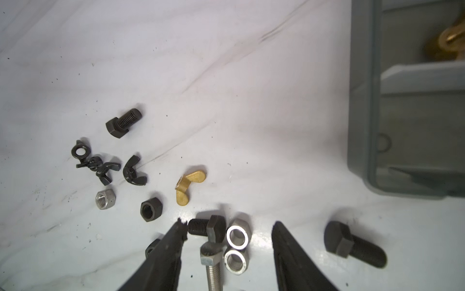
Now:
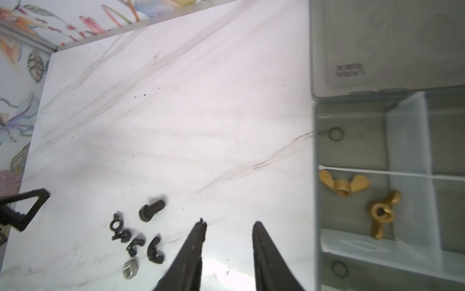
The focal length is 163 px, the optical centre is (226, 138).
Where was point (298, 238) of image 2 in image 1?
[324, 117]
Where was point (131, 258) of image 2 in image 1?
[105, 187]
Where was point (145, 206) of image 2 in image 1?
[115, 118]
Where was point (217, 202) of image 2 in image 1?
[211, 97]
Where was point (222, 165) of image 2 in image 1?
[216, 46]
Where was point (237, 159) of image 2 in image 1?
[237, 33]
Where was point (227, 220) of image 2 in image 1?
[226, 117]
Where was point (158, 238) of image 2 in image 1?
[136, 157]
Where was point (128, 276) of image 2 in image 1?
[103, 206]
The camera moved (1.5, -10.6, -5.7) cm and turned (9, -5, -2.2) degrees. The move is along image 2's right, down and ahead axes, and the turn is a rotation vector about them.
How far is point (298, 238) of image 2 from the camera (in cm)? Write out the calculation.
Match in image 1: (324, 117)
Lens distortion: small, but non-square pixels can throw off triangulation
Estimated depth ≈ 19.9 cm
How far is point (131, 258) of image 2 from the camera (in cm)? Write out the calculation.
Match in image 1: (105, 187)
Lens distortion: small, but non-square pixels can throw off triangulation
Estimated depth ≈ 29.9 cm
